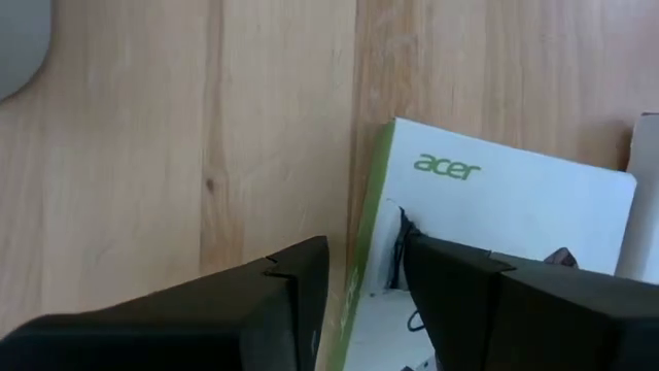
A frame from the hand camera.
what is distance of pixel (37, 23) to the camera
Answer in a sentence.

From where the picture was taken, pixel (37, 23) is about 9.1 cm away.

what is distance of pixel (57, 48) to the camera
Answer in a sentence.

From where the picture was taken, pixel (57, 48) is about 9.3 cm away.

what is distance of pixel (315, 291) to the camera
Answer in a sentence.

From where the picture was taken, pixel (315, 291) is about 8.1 cm away.

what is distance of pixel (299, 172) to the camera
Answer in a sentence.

From where the picture was taken, pixel (299, 172) is about 10.5 cm away.

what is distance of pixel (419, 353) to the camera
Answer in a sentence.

From where the picture was taken, pixel (419, 353) is about 10.3 cm away.

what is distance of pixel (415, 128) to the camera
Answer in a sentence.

From where the picture was taken, pixel (415, 128) is about 9.6 cm away.

